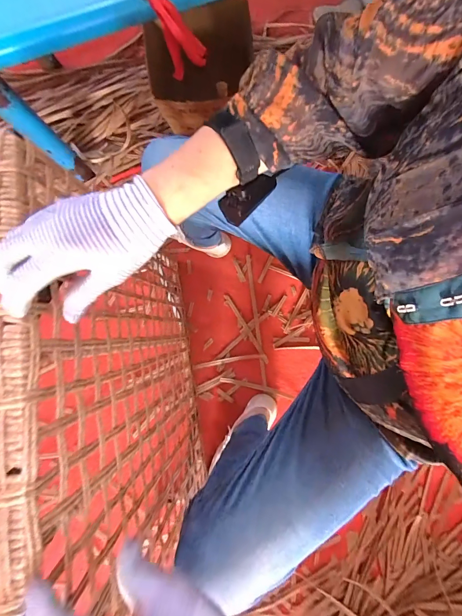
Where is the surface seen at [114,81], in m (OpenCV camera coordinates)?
(-0.376, -0.751, 0.943)

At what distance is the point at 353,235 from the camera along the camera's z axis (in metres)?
0.330

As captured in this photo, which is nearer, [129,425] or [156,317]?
[129,425]

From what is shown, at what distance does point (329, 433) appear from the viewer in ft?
1.506

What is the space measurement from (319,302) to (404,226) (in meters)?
0.204

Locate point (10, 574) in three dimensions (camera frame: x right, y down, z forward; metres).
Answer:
(-0.162, 0.195, 0.294)

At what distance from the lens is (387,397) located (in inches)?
12.27

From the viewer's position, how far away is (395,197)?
21.4 centimetres

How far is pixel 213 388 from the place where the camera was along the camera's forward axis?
946mm

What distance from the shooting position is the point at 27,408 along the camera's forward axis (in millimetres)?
305

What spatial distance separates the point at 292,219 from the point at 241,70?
2.456 feet

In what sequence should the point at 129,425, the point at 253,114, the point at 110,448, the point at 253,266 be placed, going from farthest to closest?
the point at 253,266 → the point at 129,425 → the point at 110,448 → the point at 253,114

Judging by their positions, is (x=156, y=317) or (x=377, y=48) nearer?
(x=377, y=48)

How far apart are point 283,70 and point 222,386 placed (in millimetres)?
822

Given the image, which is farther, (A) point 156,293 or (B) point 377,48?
(A) point 156,293

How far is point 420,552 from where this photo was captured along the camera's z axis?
2.939 ft

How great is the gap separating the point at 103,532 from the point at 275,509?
0.695 ft

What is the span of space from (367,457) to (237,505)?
183 millimetres

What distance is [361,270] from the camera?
306mm

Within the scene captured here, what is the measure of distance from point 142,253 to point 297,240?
276 millimetres

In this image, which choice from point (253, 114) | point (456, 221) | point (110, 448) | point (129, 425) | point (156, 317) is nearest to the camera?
point (456, 221)

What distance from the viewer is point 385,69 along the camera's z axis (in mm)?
200

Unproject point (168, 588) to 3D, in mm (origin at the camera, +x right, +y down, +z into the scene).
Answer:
(-44, 210, 287)
